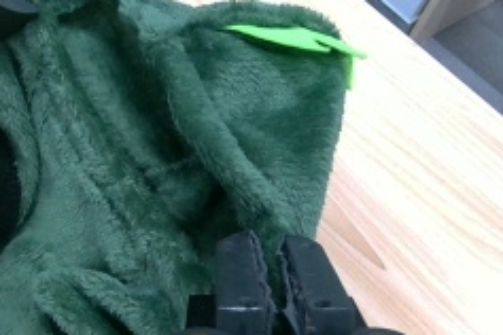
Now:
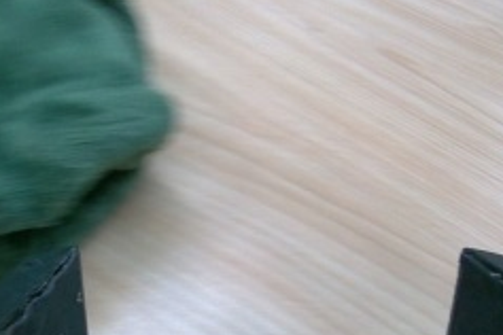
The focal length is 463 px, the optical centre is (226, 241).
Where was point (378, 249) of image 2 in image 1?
out of view
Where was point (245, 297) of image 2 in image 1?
out of view
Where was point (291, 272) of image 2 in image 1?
out of view
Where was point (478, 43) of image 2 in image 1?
out of view
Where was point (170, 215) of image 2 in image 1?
out of view
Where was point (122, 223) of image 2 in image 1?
out of view
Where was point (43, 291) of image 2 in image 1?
on the gripper
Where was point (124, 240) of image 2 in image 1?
out of view
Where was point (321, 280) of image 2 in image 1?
out of view
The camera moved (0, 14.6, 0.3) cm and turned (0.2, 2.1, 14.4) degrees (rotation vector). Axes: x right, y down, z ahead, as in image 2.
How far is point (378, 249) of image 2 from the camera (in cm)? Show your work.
In image 1: out of view, so can't triangulate
Estimated depth ≈ 17.0 cm
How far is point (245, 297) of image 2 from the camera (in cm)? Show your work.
In image 1: out of view, so can't triangulate
Estimated depth ≈ 15.4 cm
